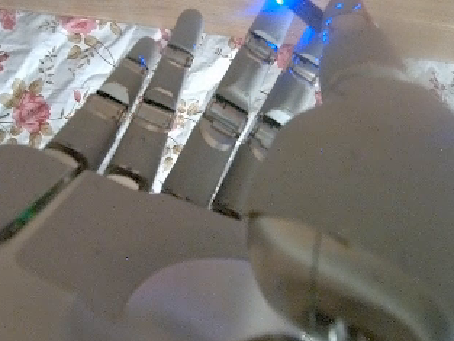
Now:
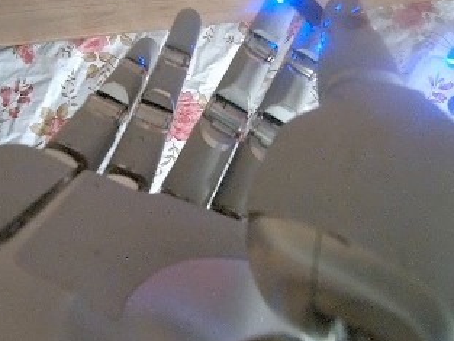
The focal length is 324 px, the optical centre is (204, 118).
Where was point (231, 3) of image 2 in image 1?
[226, 19]
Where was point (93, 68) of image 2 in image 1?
[76, 50]
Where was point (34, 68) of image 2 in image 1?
[12, 36]
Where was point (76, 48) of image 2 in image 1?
[62, 25]
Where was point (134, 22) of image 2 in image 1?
[128, 14]
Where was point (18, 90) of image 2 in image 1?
out of view
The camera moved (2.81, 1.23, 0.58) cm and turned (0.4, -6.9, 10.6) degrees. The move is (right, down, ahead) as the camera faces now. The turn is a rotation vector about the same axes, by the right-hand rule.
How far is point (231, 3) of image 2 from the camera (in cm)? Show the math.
In image 1: (226, 19)
Lens distortion: small, but non-square pixels can throw off triangulation
Depth by eye ≈ 49.1 cm
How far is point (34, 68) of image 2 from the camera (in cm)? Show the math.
In image 1: (12, 36)
Lens distortion: small, but non-square pixels can throw off triangulation
Depth by eye ≈ 53.6 cm
